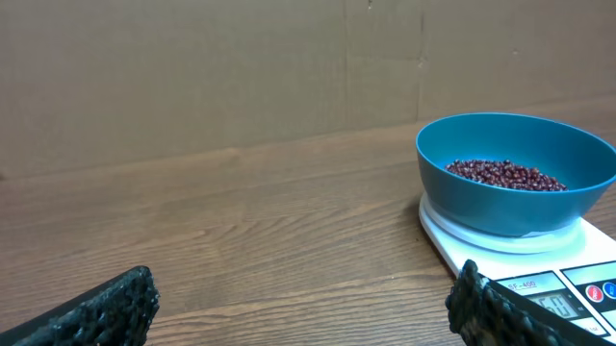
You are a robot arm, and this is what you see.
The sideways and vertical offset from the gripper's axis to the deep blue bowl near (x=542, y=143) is 25.8 cm to the right and 4.9 cm down.
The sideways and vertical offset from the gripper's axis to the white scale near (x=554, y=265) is 21.5 cm to the right and 12.0 cm down.
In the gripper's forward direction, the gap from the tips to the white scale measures 13.7 cm.
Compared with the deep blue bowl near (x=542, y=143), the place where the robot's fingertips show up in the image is lower.
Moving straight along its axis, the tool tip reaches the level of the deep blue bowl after 25.2 cm.
